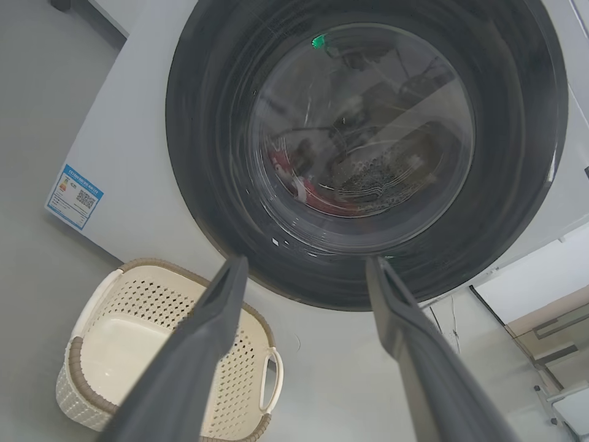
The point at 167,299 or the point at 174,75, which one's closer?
the point at 174,75

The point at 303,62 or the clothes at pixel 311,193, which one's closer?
the point at 303,62

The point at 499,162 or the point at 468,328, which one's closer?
the point at 499,162

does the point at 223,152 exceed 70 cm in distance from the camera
no

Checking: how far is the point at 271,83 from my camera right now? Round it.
38 cm

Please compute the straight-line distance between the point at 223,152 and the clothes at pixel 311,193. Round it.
16 cm

